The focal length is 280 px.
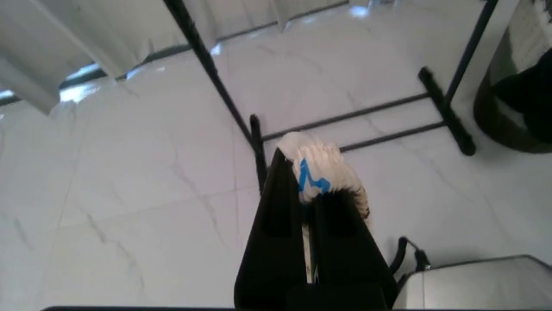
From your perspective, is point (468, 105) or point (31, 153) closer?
point (468, 105)

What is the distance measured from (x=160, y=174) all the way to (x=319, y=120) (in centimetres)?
70.3

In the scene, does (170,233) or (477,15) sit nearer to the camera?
(170,233)

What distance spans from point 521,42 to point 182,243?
1.151 meters

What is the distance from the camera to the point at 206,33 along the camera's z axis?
1.460 m

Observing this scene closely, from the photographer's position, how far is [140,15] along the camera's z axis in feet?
4.504

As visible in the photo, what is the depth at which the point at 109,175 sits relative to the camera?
1243 mm

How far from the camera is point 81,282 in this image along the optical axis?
100.9cm

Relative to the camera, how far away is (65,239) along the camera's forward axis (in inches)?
44.00

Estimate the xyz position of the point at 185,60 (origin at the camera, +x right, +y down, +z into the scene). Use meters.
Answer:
(-0.494, -0.530, 1.535)

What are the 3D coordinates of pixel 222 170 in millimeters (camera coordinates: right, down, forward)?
(-212, 53, 1127)

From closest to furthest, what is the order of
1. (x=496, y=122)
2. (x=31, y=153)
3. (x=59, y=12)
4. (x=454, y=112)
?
1. (x=496, y=122)
2. (x=454, y=112)
3. (x=59, y=12)
4. (x=31, y=153)

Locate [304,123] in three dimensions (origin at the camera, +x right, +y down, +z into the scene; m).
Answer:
(0.120, -0.141, 1.158)

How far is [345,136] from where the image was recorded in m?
1.084

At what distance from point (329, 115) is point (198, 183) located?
0.594 meters

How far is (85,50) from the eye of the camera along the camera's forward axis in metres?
1.362

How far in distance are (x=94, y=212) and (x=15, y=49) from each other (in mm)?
907

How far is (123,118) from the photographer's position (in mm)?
1409

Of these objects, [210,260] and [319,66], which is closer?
[210,260]

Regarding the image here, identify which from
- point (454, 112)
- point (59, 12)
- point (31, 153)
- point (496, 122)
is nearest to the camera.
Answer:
point (496, 122)

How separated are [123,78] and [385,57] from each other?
138.2 cm

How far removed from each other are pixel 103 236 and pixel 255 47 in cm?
110.9

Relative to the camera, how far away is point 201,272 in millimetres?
937
